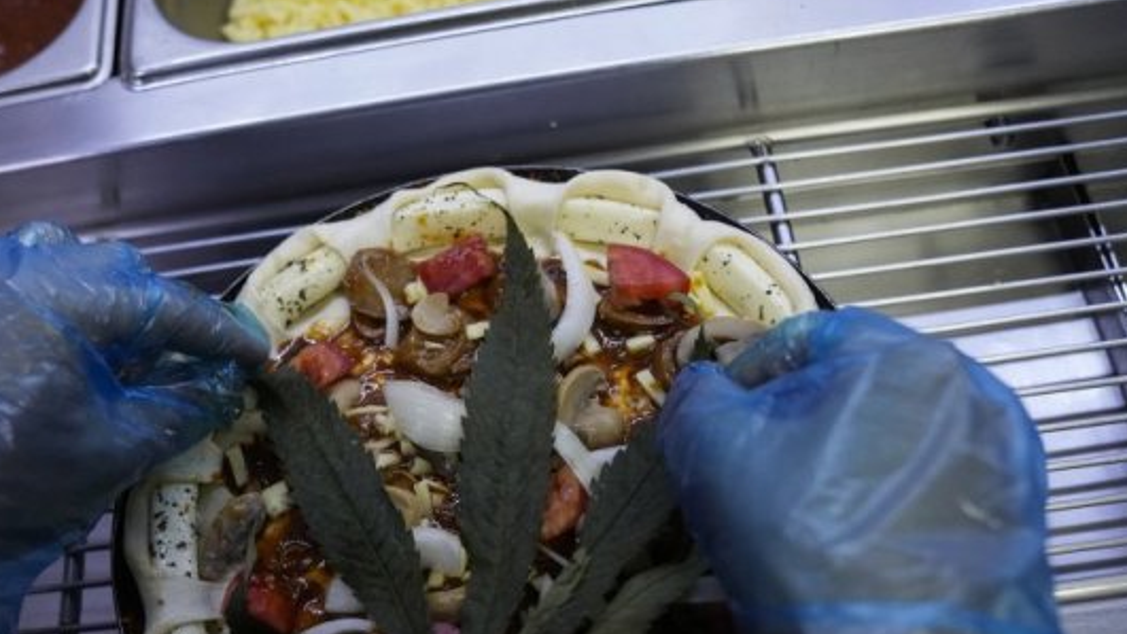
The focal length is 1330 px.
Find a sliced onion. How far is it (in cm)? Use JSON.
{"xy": [574, 302], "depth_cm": 65.1}
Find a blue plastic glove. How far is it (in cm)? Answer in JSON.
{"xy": [877, 573], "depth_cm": 47.2}
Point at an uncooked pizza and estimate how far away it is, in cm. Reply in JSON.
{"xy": [461, 533], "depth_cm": 59.1}
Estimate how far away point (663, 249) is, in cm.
67.9
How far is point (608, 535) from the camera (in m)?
0.570
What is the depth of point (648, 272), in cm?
65.6
